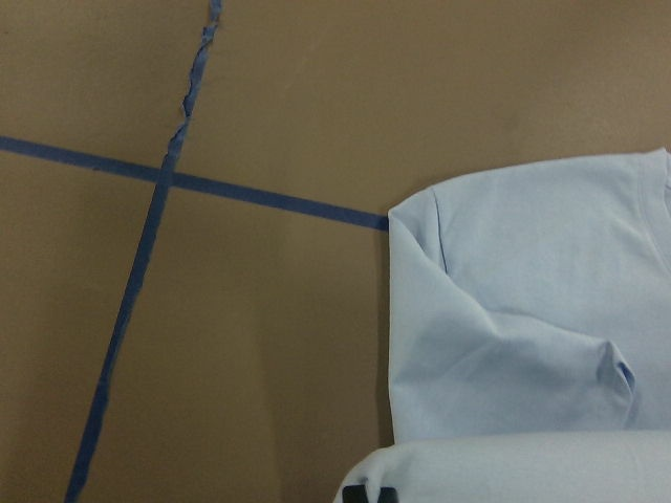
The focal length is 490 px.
depth at the surface at [612, 358] (centimetres) = 31
depth reading for the surface at [515, 260] (centimetres) = 32
real distance the surface at [386, 302] to the surface at [515, 260] (centimetres) = 9
the surface at [397, 184] distance to camera (centimetres) = 33
Euclidean the surface at [214, 198]–the surface at [612, 358] (centimetres) = 28
dist the surface at [177, 125] to the surface at [397, 184] (centimetres) = 16
the surface at [253, 324] z distance from camera (centimetres) = 32
the surface at [177, 125] range from camera (centimetres) = 34
